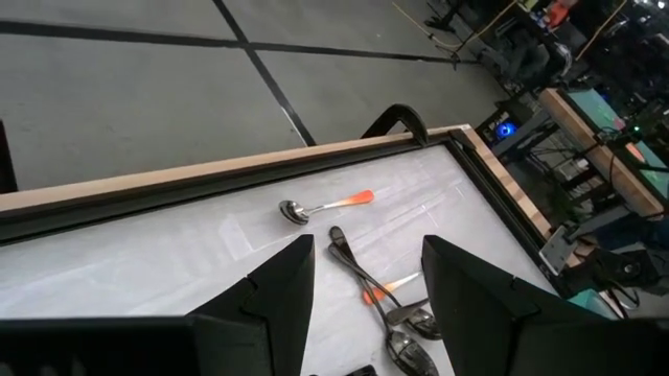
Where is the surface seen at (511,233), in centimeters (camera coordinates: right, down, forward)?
(33.9, 8.2, 65.7)

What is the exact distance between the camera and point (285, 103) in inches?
74.27

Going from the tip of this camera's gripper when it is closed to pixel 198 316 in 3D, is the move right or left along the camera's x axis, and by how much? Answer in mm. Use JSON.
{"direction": "left", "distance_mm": 26}

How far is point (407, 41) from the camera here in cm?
342.2

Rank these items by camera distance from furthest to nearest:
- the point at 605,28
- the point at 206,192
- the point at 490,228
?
the point at 605,28
the point at 490,228
the point at 206,192

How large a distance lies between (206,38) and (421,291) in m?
1.909

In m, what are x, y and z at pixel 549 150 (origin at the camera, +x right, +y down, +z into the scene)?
(1.613, -0.308, 2.565)

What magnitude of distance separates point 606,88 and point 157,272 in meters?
4.441

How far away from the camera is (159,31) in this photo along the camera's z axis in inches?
66.66

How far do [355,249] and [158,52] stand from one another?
65.12 inches

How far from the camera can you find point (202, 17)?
193.9 centimetres

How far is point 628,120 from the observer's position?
6.359 feet

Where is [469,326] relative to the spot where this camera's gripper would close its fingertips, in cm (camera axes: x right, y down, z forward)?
(2.0, 1.1, -3.4)

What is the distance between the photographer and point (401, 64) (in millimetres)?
3019

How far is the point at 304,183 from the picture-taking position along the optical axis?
443mm

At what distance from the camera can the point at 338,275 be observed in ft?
1.284

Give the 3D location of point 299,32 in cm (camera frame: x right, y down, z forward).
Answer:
(-27.5, -113.3, 241.0)

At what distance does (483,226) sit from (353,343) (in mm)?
377

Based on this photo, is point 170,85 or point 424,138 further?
point 170,85

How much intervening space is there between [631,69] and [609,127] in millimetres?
2403

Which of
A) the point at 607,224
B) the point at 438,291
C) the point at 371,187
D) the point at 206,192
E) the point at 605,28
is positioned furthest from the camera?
the point at 605,28

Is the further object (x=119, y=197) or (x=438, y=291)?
(x=119, y=197)

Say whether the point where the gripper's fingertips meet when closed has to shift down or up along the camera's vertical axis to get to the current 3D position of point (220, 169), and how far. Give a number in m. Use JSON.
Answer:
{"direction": "up", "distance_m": 0.043}

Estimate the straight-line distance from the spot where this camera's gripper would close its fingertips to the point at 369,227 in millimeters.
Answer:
355

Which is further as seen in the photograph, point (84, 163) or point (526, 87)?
point (526, 87)

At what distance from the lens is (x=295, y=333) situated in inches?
3.09

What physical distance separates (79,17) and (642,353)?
2030mm
